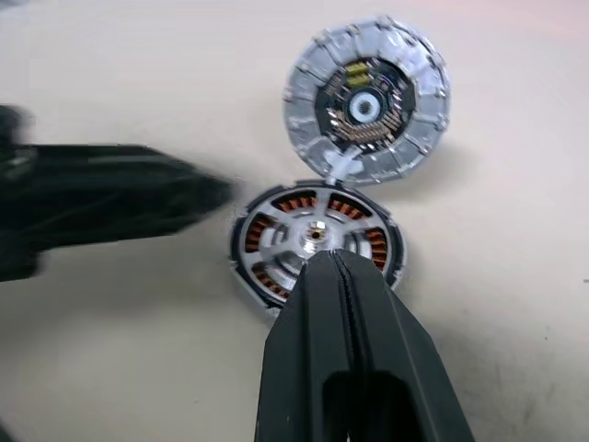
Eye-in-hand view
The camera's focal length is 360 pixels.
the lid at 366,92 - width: 88mm
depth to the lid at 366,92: 196mm
